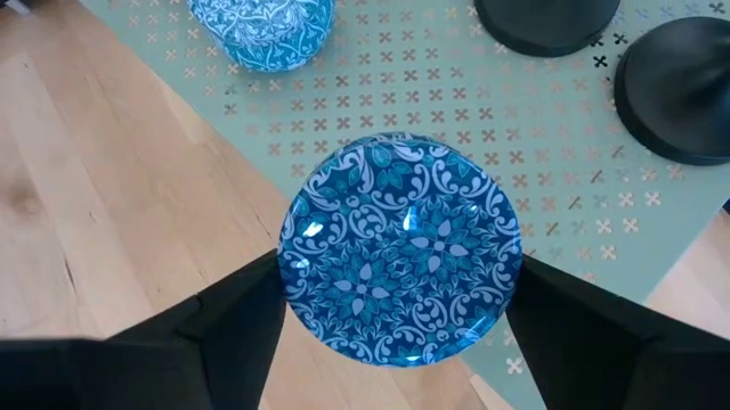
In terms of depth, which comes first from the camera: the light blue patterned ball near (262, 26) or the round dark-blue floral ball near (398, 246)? The round dark-blue floral ball
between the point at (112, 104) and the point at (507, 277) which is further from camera The point at (112, 104)
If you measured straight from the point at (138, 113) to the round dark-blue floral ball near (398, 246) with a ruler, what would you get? 0.345 meters
